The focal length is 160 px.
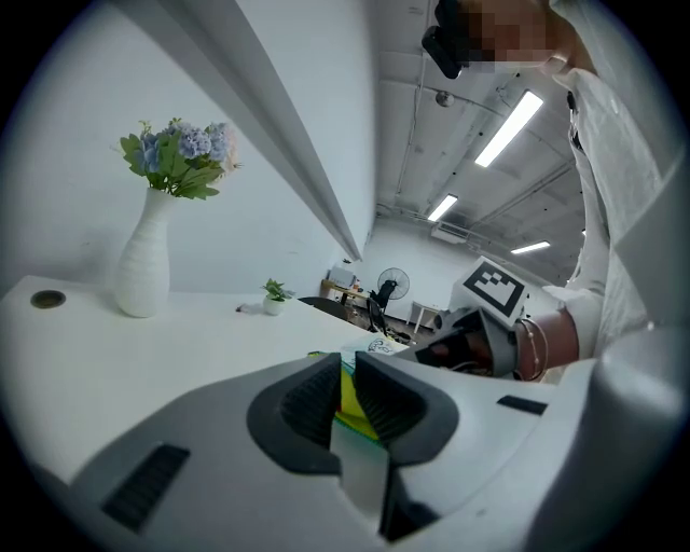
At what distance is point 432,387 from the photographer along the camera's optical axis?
0.060 metres

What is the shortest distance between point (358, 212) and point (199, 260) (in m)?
2.035

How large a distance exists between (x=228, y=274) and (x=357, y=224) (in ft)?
6.596

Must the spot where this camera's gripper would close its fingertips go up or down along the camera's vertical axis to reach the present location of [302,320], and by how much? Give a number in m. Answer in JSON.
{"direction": "down", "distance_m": 0.075}

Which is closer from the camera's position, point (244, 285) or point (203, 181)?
point (203, 181)

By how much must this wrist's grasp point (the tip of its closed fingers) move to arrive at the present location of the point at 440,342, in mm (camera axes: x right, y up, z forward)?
(71, -2, 9)

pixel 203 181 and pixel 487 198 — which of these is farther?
pixel 487 198

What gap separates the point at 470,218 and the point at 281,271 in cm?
469.9

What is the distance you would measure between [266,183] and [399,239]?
4516mm

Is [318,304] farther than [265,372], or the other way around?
[318,304]

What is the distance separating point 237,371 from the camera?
17.4cm

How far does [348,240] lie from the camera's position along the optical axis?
2.612m

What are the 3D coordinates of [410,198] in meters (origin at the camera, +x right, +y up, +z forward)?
(1.612, 1.921, 3.691)

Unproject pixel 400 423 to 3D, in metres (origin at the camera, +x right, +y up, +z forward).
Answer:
(0.028, -0.074, 0.063)

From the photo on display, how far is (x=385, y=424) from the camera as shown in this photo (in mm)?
73

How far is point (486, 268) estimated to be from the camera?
0.134 m

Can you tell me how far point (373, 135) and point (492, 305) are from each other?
7.646 ft

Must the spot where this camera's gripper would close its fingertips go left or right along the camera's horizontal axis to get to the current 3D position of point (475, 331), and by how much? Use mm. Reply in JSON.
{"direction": "right", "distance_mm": 99}

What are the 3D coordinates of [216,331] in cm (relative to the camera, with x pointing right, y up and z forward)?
(-22.8, -9.8, 23.7)

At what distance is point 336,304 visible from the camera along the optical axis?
1325mm

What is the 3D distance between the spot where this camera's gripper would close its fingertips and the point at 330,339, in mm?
298

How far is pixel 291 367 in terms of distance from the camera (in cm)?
8.3

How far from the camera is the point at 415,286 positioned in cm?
449.3

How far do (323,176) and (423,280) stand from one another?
432.8cm

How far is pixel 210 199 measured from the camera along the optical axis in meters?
0.448

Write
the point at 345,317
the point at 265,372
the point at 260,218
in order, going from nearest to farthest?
the point at 265,372 → the point at 260,218 → the point at 345,317

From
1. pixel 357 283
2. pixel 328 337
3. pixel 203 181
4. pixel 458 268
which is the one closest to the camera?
pixel 203 181
